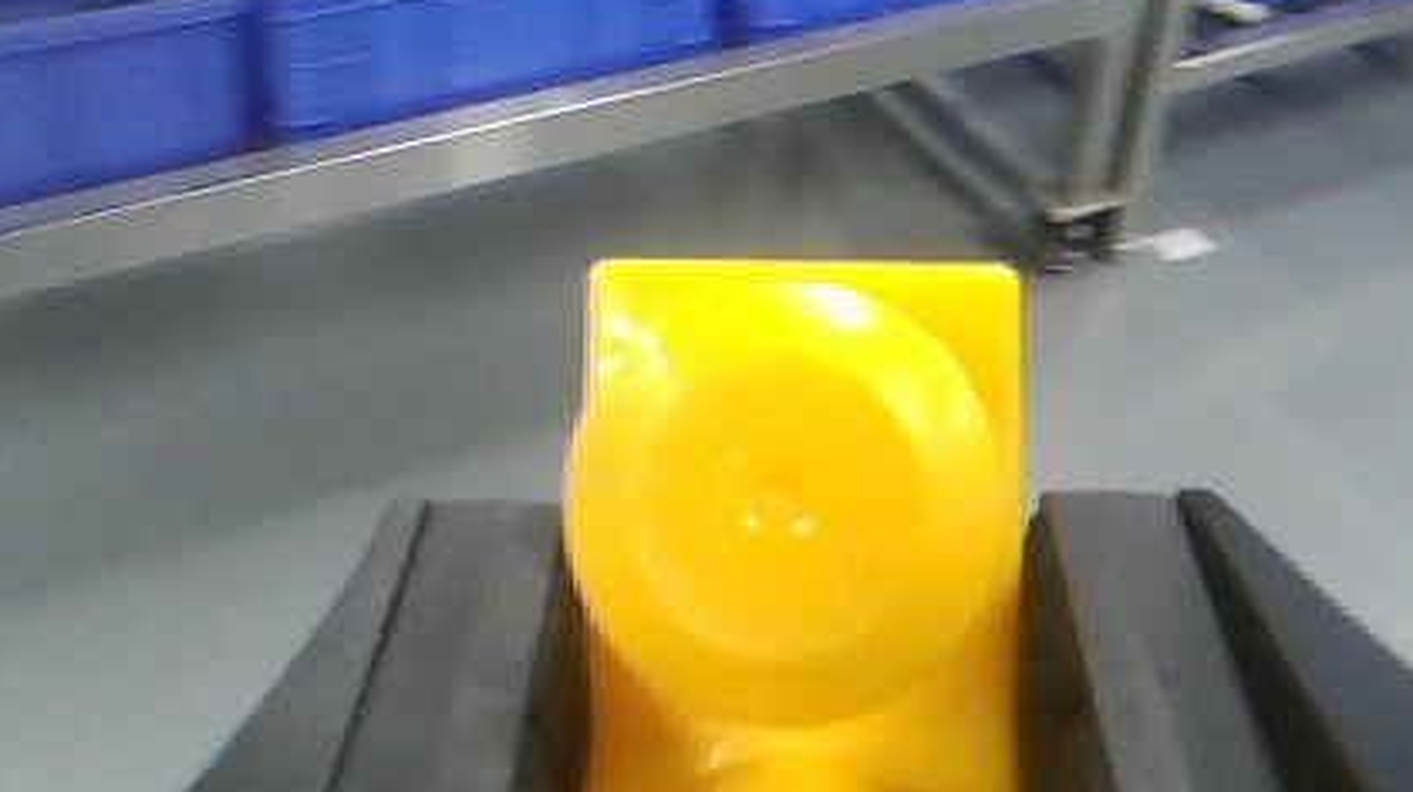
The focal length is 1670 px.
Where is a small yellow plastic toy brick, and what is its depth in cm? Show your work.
Pixel: (790, 524)
Endpoints: (592, 648), (1014, 653)
Apparent span = sqrt((1014 - 592)**2 + (653 - 648)**2) = 422 px
Physical span ~ 2.7 cm
Depth = focal length * physical span / apparent span = 1670 * 2.7 / 422 = 10.7 cm
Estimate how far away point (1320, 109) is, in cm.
231.6
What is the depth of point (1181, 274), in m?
1.976
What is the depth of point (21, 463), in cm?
157.2
